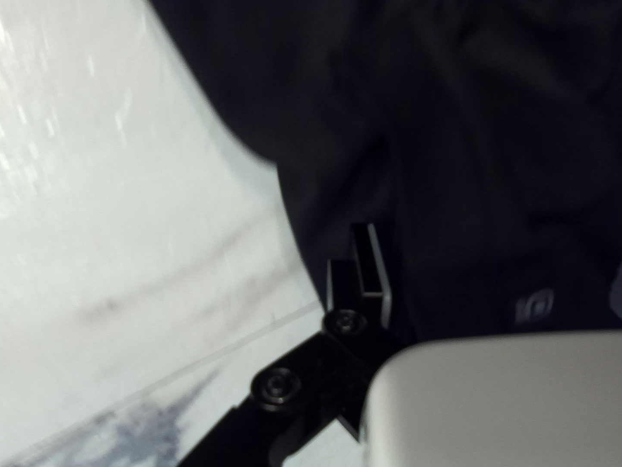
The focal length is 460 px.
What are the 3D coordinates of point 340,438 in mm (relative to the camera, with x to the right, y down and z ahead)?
(14, 96, 214)

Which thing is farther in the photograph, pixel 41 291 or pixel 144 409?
pixel 144 409

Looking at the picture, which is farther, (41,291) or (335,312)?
(41,291)

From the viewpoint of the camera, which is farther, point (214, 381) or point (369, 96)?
point (214, 381)

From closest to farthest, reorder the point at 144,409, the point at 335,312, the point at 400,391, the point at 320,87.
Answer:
the point at 400,391
the point at 335,312
the point at 320,87
the point at 144,409

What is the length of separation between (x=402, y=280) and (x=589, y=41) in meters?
0.120

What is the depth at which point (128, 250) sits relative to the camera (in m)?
0.167

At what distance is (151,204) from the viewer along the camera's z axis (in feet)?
0.540

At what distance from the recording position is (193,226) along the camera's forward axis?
17.0 cm

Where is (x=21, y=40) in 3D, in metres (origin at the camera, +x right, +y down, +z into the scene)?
(-0.091, -0.060, 0.142)

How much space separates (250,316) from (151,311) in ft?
0.127

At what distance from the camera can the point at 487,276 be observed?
0.189 m

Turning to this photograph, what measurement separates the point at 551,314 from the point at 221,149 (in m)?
0.160

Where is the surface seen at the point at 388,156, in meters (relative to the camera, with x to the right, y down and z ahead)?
(0.029, -0.028, 0.168)

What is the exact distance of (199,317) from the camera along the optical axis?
180 millimetres

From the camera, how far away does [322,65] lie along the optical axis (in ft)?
0.511

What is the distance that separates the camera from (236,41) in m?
0.149

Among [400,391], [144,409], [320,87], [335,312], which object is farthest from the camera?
[144,409]

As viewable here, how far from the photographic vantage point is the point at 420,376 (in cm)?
7.4

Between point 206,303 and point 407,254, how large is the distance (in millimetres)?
81

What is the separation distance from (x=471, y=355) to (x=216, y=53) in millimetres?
121

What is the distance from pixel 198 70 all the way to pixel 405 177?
81 millimetres

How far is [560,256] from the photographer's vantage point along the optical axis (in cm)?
19.8
